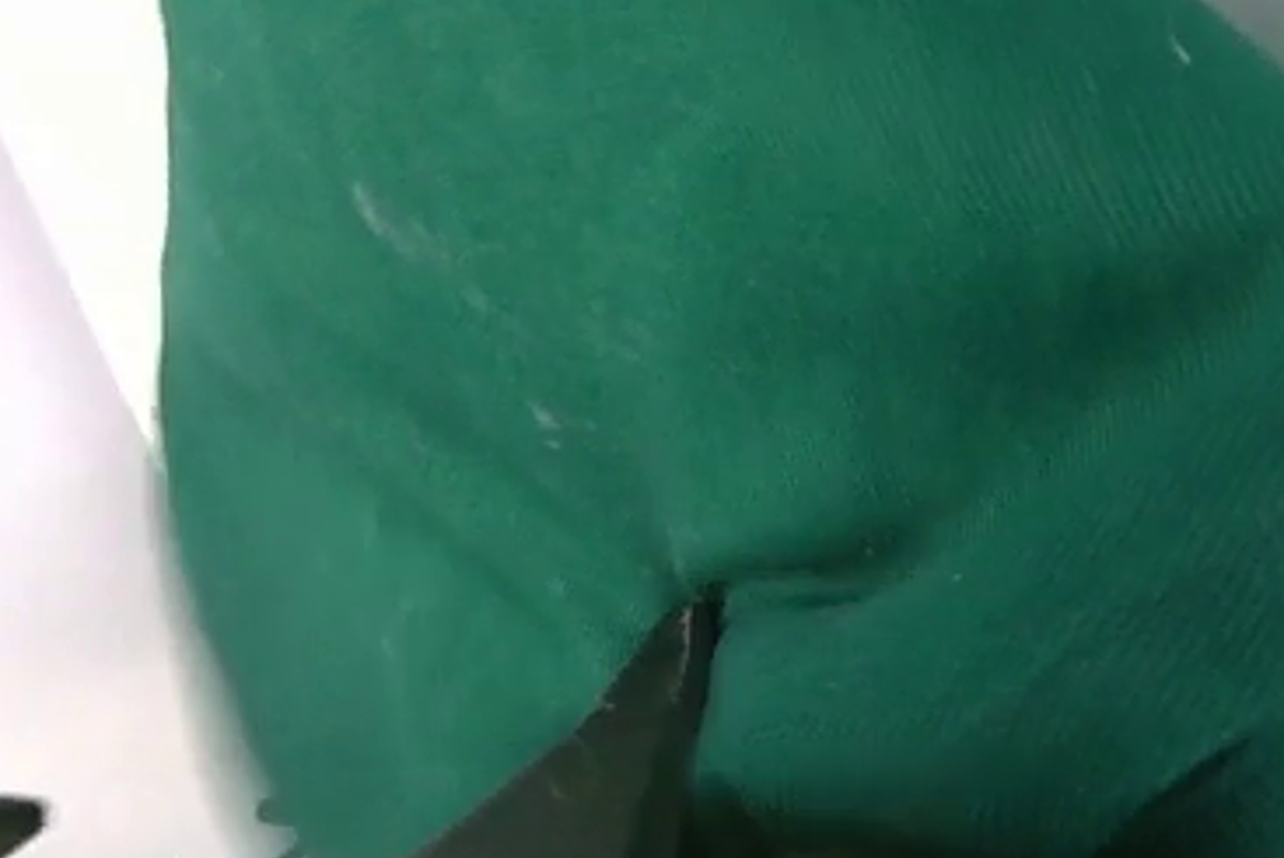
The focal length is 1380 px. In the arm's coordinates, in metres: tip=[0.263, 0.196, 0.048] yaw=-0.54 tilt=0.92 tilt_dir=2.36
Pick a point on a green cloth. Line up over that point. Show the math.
Green cloth: pixel (715, 183)
Going straight down, the gripper lands at: (1012, 504)
Offset right in the image ≈ -0.006 m
Offset up in the image ≈ 0.052 m
Image right, in the arm's axes = (cos(yaw), sin(yaw)) = (cos(-0.54), sin(-0.54)) = (0.858, -0.514)
Image up, in the arm's axes = (-sin(yaw), cos(yaw)) = (0.514, 0.858)
Move = offset right × image right + offset up × image up = -0.006 × (0.858, -0.514) + 0.052 × (0.514, 0.858) = (0.022, 0.048) m
Target = tip + move = (0.263, 0.196) + (0.022, 0.048) = (0.285, 0.244) m
Length of the move = √(0.022² + 0.048²) = 0.053 m
Lined up before the move (within 0.02 m)? 0.053 ≥ 0.02, so no
